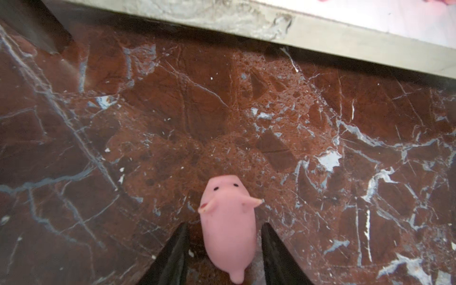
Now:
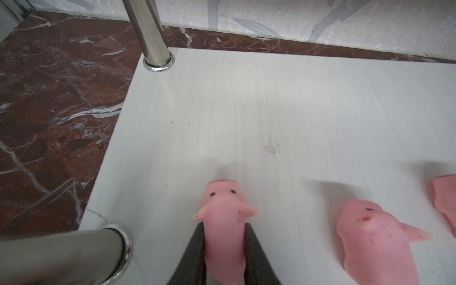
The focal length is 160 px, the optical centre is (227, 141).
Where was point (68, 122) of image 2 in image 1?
out of view
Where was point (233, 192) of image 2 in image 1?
moved
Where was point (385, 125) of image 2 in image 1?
out of view
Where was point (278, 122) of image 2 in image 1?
out of view
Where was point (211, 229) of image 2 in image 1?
moved
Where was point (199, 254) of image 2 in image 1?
on the gripper
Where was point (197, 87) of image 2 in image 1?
out of view
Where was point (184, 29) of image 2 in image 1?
out of view
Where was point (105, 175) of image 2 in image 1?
out of view
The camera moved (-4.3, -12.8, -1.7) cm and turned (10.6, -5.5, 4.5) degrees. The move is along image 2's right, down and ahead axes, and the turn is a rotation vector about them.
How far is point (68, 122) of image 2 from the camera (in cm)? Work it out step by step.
Same point in image 1: out of view, so can't triangulate
Depth ~ 20.6 cm
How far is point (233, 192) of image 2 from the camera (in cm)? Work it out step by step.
Same point in image 1: it moved, so can't triangulate
Depth ~ 9.0 cm
